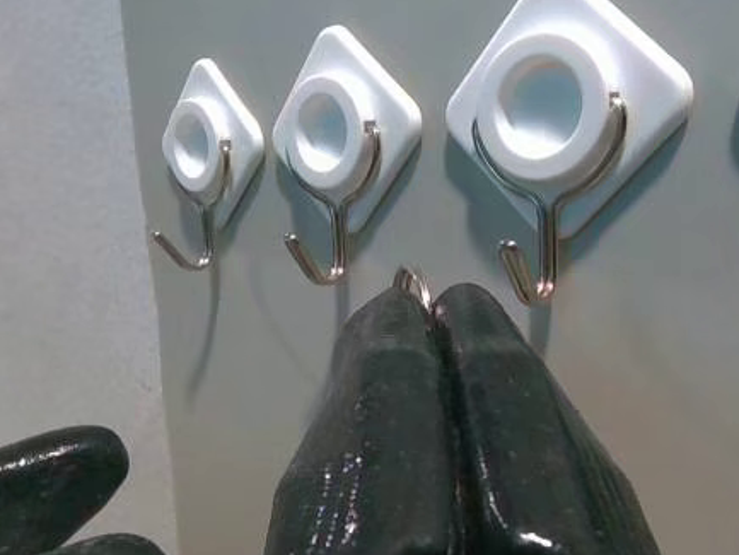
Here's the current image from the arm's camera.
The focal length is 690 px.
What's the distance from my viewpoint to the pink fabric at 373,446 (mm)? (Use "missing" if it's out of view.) missing
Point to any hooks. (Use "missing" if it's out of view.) 550,152
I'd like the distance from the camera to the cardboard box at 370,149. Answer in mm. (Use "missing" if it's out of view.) missing
